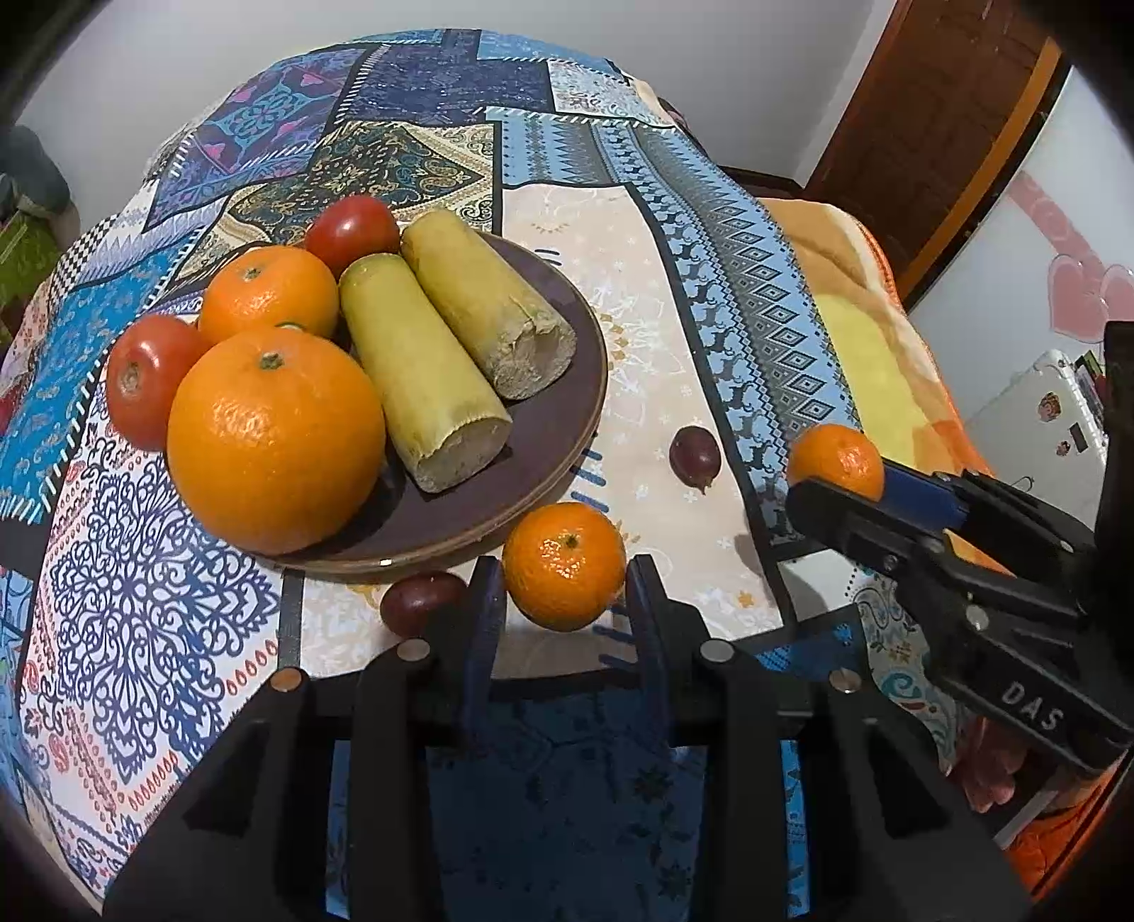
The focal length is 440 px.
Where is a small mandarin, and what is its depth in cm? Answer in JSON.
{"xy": [563, 574], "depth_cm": 11.2}
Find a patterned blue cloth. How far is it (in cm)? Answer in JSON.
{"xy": [672, 215], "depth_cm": 24.0}
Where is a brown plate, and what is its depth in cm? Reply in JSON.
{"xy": [588, 397], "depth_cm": 16.3}
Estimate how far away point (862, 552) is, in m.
0.10
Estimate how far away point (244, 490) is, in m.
0.08
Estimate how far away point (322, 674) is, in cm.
10.2
